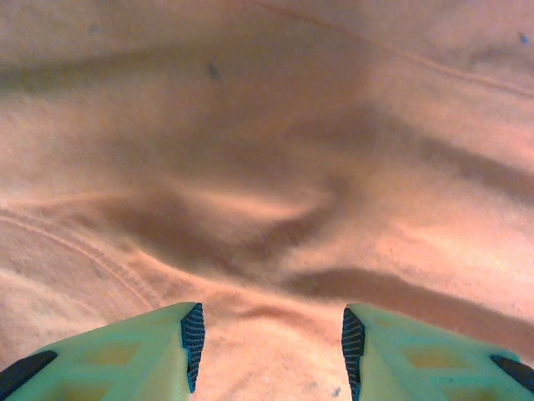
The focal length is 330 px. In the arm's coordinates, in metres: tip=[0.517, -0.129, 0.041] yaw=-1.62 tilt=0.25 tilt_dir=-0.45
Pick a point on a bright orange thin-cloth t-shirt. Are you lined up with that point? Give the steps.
Bright orange thin-cloth t-shirt: at (274, 166)
Where the gripper would land: (264, 277)
Gap right in the image ~ 0.003 m
Gap up in the image ~ 0.040 m
Image right, in the arm's axes = (cos(yaw), sin(yaw)) = (cos(-1.62), sin(-1.62)) = (-0.049, -0.999)
Image up, in the arm's axes = (-sin(yaw), cos(yaw)) = (0.999, -0.049)
Move = gap right * image right + gap up * image up = 0.003 * (-0.049, -0.999) + 0.040 * (0.999, -0.049) = (0.040, -0.005) m
Target = tip + move = (0.517, -0.129) + (0.040, -0.005) = (0.557, -0.134) m
Length of the move = sqrt(0.040**2 + (-0.005)**2) = 0.040 m
Lined up (within 0.02 m)? 0.040 >= 0.02, so no
